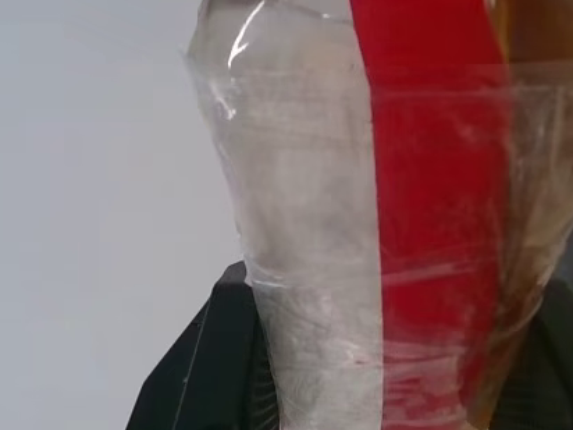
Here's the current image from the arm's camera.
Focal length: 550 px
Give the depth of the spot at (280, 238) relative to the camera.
64 mm
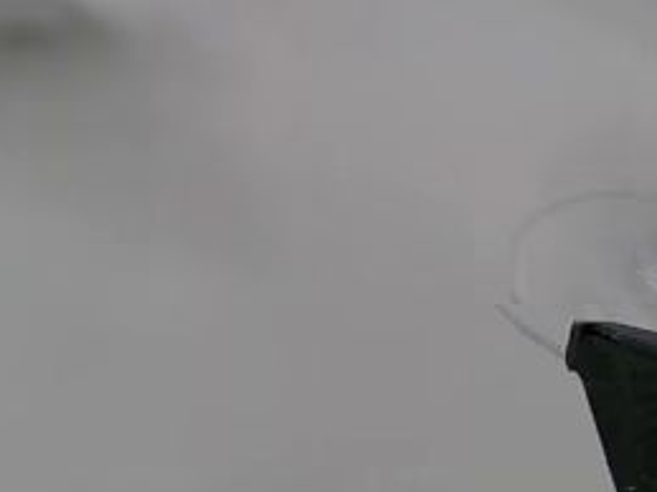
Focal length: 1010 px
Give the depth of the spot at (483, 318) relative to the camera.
217 mm
